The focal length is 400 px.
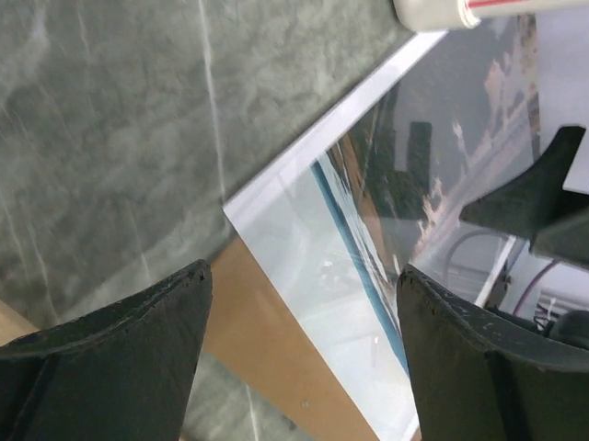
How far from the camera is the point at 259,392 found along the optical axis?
0.730ft

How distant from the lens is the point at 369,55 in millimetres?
235

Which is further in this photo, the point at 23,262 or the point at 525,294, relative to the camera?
the point at 525,294

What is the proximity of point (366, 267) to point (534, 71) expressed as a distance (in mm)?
348

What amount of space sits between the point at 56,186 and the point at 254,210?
0.08m

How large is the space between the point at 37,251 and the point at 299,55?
14.2cm

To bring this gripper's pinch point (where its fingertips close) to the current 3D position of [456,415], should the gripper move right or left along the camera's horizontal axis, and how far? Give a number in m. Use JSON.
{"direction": "right", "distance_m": 0.031}

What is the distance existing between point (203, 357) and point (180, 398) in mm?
79

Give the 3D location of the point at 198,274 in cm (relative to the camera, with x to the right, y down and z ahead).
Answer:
(-3.1, 1.8, 13.2)

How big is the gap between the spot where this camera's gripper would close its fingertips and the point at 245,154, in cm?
6.8

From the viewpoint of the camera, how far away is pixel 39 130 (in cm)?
13.1

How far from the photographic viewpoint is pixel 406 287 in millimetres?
129

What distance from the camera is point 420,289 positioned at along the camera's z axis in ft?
0.37

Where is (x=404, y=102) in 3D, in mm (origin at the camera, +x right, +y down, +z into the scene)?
(75, -80, 264)

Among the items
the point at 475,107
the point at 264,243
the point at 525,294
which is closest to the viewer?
the point at 264,243

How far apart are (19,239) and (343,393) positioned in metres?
0.22

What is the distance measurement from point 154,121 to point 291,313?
0.13 meters

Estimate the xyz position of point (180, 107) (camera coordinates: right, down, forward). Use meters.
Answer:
(-0.045, -0.045, 0.162)

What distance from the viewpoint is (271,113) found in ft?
0.64

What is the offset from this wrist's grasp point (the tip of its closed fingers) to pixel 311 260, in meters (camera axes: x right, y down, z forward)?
(0.006, 0.005, 0.079)

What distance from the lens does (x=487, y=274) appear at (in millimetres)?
437

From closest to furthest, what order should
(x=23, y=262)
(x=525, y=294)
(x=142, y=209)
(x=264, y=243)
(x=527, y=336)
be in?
(x=527, y=336)
(x=23, y=262)
(x=142, y=209)
(x=264, y=243)
(x=525, y=294)

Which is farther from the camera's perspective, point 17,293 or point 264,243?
point 264,243

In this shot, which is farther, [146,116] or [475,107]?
[475,107]

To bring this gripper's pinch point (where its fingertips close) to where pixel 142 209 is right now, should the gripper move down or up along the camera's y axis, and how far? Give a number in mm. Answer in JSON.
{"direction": "up", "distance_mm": 23}

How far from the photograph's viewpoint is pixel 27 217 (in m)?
0.13

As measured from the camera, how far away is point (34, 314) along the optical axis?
14.1 cm
